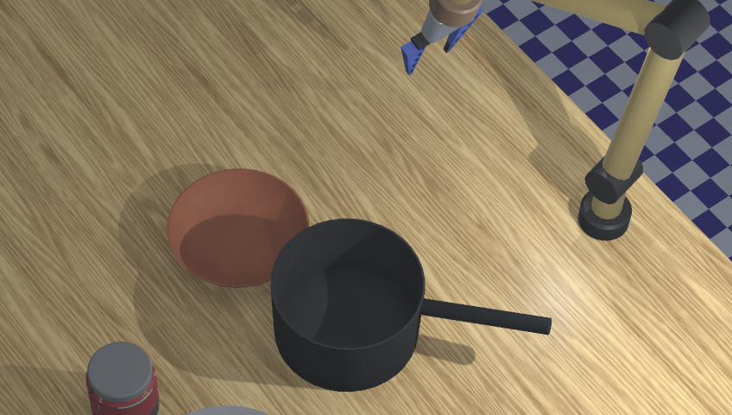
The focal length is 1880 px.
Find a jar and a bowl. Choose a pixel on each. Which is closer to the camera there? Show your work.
Jar: at (122, 381), depth ≈ 235.3 cm
Bowl: at (234, 226), depth ≈ 260.5 cm
Depths: 235.3 < 260.5
Closer: jar
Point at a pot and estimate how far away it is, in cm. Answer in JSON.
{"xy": [360, 305], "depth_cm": 253.8}
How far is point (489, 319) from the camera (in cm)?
238.7
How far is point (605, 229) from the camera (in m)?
2.59
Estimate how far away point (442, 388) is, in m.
2.47
